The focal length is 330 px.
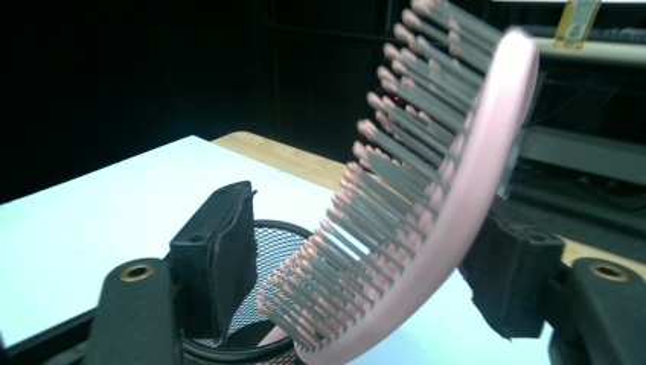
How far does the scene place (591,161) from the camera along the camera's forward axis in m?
1.370

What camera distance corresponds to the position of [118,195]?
1.293 feet

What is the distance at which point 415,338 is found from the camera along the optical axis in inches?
9.57

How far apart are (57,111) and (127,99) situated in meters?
0.199

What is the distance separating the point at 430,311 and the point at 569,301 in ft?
0.727

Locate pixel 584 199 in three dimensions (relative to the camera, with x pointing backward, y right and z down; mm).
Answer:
(-1649, 1316, 89)

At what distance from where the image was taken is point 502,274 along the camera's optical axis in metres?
0.074

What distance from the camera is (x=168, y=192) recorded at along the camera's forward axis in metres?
0.404

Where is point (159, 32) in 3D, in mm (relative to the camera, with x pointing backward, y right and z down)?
(-1101, -545, -502)

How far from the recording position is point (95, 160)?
3.500 feet

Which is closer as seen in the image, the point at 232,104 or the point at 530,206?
the point at 232,104

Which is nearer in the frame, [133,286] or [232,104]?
[133,286]

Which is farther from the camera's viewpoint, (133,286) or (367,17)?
(367,17)

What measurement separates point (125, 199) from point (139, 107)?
0.884m

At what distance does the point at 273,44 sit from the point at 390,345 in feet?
4.283

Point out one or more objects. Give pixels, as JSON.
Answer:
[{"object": "pink hairbrush", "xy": [425, 206]}]

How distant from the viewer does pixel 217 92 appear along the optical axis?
134.9 centimetres

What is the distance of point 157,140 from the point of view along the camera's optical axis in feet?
3.998
